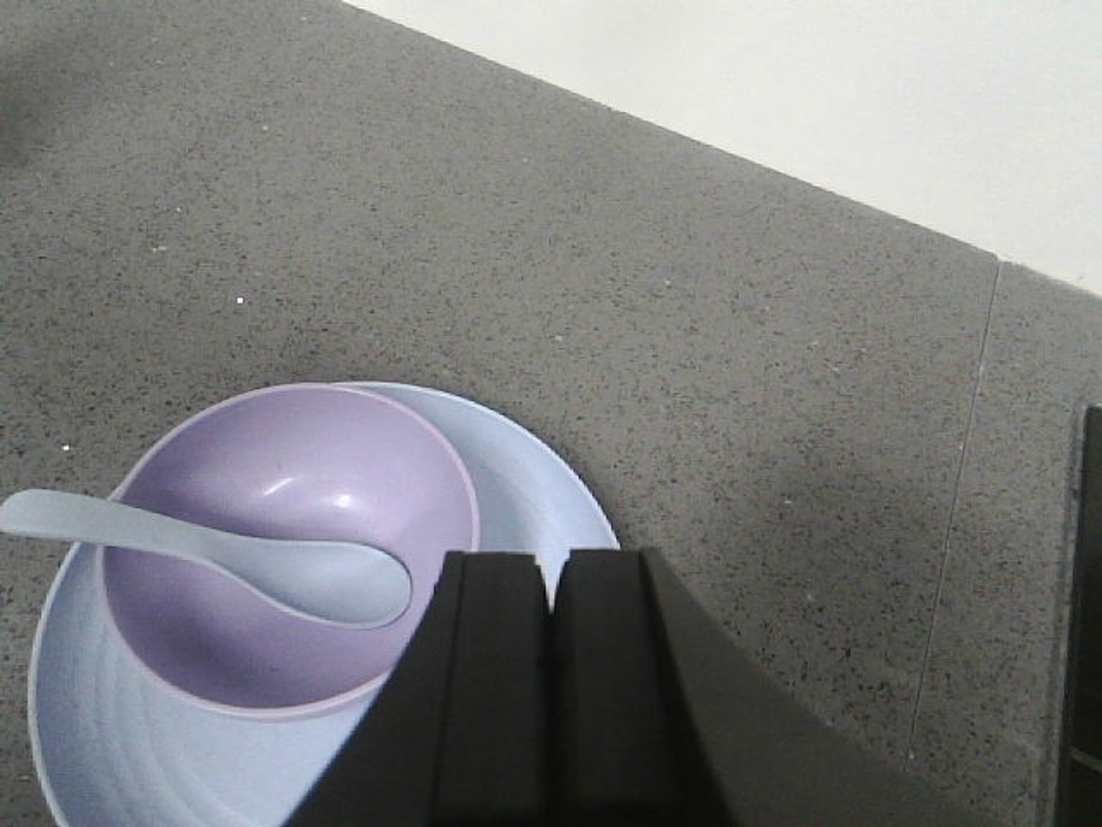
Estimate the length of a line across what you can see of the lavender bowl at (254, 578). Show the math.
True size: about 12.9 cm
Endpoints: (177, 689), (381, 397)
Apparent size = sqrt((381 - 177)^2 + (689 - 397)^2) = 356 px
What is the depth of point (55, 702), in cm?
30.2
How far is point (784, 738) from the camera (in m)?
0.072
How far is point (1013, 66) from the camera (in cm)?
48.1
